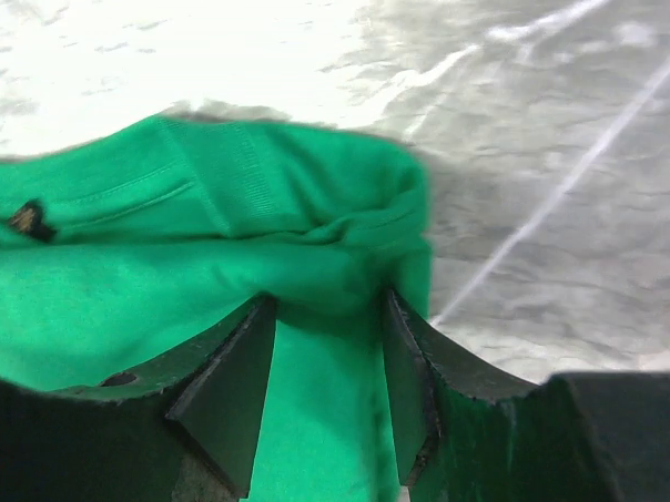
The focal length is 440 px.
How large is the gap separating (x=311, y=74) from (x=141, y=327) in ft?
0.346

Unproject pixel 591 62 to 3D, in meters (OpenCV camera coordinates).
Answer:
(0.064, -0.047, 0.107)

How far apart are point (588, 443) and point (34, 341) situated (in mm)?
191

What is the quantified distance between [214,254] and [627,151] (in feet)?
0.405

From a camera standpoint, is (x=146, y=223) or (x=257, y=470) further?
(x=257, y=470)

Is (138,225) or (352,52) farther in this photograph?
(138,225)

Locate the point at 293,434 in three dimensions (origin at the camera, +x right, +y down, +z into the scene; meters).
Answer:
(-0.015, 0.068, 0.163)

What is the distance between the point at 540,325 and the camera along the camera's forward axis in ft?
0.483

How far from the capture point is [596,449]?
0.099 ft

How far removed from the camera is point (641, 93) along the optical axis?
0.108 meters

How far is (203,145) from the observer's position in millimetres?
132

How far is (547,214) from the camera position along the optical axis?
0.128 meters

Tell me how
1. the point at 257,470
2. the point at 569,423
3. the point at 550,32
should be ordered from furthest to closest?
the point at 257,470 → the point at 550,32 → the point at 569,423

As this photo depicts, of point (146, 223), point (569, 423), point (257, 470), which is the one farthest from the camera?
point (257, 470)

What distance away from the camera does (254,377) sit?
11.6 centimetres

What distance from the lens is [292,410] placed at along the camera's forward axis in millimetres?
159

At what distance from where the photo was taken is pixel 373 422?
6.26 inches

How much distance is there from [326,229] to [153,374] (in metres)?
0.069

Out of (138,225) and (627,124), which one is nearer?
(627,124)

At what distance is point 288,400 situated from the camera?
0.517ft

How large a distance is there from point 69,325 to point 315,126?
0.381ft

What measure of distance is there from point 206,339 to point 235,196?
5.1 cm

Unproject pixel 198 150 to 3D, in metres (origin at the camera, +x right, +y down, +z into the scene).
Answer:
(-0.041, -0.031, 0.132)
